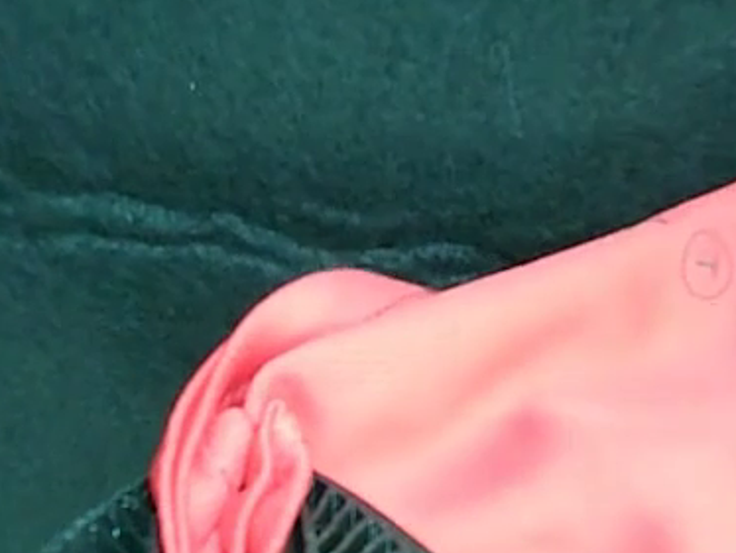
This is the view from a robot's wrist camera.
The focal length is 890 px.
The Euclidean distance from the cloth near 99,217 to the surface at 555,136 measures 0.088m.
The cloth near 99,217 appears at a camera distance of 0.171m.
Seen from the camera, the surface at 555,136 lies at a depth of 0.170m.
The distance between the lens and the surface at 300,237 is 0.171m.
The camera sees the surface at 54,223 at a depth of 0.172m.
The surface at 514,146 is at a depth of 0.170m.
The surface at 191,306 is at a depth of 0.171m.
As far as I can tell, the surface at 148,439 is 0.170m from the camera.
